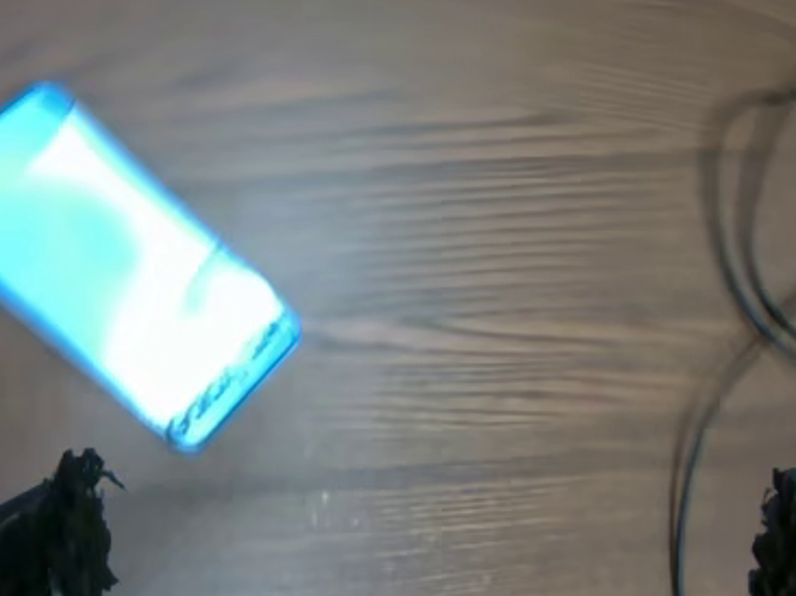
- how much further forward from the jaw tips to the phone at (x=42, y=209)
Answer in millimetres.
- 202 mm
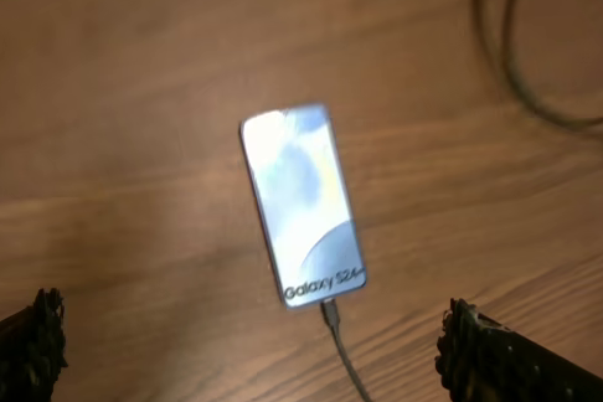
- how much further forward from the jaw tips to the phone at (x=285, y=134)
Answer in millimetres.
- 240 mm
